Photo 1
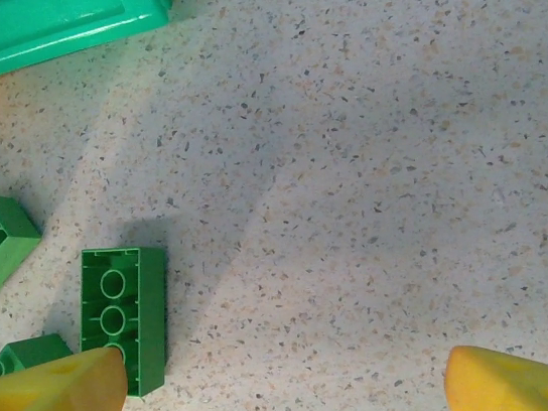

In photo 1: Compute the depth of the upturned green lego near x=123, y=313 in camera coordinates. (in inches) 6.7
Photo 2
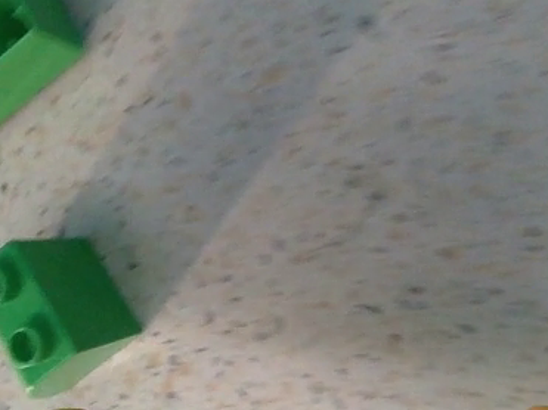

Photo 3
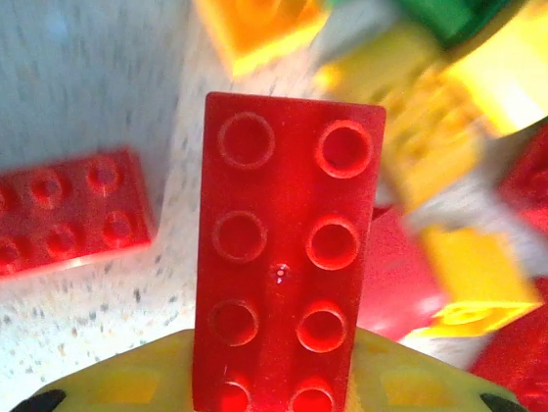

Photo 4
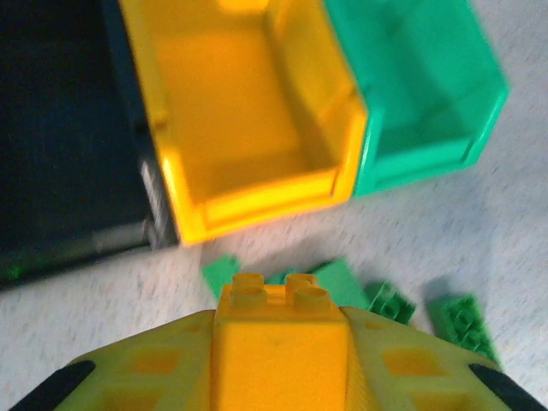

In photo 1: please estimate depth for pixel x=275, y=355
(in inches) 6.7
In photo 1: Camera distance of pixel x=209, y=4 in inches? 8.1
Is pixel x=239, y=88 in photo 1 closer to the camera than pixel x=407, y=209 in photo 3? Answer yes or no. No
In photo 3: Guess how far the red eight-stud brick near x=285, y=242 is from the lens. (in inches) 2.6
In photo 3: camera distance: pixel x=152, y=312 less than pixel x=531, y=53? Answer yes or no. No
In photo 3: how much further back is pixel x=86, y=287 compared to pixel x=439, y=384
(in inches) 2.7
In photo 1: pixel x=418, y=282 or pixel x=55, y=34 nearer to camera pixel x=418, y=282
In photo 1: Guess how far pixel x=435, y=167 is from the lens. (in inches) 6.4
